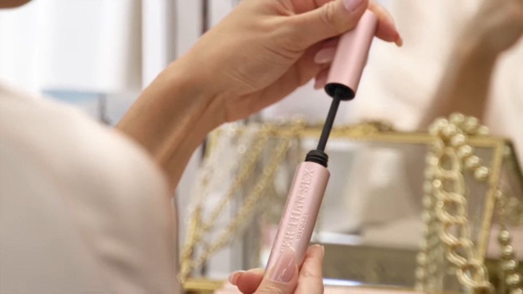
### the depth at the pink tube barrel at column 300, row 211?
424 millimeters

### how far apart the spot at pixel column 23, row 179 and the pink tube barrel at column 300, row 211
177 millimeters

### Estimate how far from the lens the rose gold mascara tube at column 317, row 159 is.
433 millimeters

### Calculate the distance from the mascara cap at column 350, row 58 to the rose gold mascara tube at column 317, row 159.
79 millimeters

### From this vantage point, how far off is the mascara cap?
476 millimeters

### What depth does the camera see the spot at pixel column 23, row 179 at?
287 millimeters

